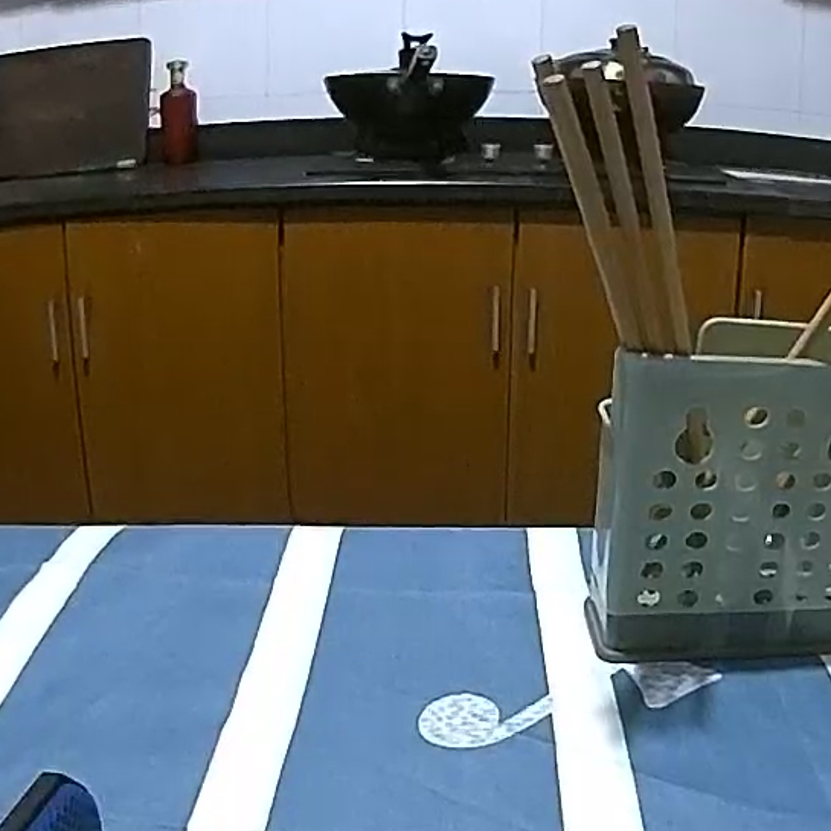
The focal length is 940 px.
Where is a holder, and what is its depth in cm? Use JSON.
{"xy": [744, 468], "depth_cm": 39.0}
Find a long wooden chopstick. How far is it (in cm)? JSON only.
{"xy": [558, 102], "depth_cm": 29.1}
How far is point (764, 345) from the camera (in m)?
0.43
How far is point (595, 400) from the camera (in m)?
1.61
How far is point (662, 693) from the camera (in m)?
0.40
